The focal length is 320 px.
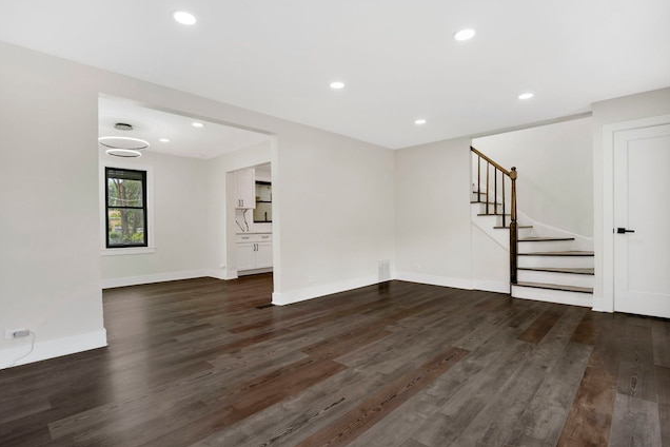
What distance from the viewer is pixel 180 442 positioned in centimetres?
165

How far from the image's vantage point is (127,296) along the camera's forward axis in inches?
206

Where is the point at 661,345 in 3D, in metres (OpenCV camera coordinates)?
(2.89, 1.08, 2.89)

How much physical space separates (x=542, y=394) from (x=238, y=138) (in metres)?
5.23

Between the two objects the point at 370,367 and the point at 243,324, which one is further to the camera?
the point at 243,324

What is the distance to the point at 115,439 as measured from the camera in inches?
66.1

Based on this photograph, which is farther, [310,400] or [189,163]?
[189,163]

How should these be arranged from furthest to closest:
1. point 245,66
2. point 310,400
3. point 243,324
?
point 243,324, point 245,66, point 310,400

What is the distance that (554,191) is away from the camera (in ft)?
19.3

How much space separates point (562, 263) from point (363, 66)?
4.16 m

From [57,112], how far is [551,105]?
5294mm

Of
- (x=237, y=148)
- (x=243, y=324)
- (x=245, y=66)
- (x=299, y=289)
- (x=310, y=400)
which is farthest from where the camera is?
(x=237, y=148)

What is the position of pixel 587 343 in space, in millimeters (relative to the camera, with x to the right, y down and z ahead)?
(2310, 1094, 2978)

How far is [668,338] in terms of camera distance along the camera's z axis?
9.97ft

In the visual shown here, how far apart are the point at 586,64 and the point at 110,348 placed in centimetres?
512

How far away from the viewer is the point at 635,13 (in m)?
2.25

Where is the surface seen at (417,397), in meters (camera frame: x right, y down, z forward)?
(0.53, 1.11, 2.06)

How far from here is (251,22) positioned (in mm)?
2327

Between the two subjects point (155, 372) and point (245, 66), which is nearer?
point (155, 372)

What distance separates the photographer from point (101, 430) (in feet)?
5.75

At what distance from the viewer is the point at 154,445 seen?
1627 mm

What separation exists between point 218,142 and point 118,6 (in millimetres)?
3719

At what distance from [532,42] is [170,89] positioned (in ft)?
11.2
